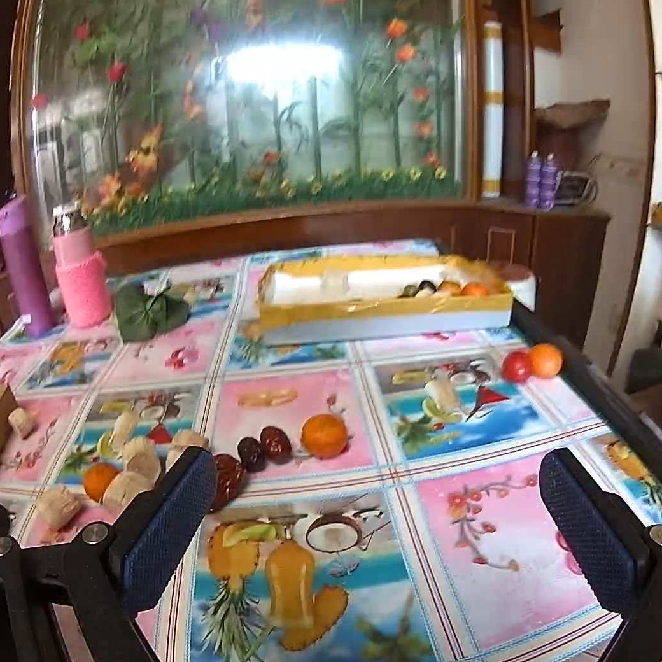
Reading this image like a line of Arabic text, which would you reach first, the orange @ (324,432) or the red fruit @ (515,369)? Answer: the red fruit
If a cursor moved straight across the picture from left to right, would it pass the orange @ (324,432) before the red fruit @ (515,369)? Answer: yes
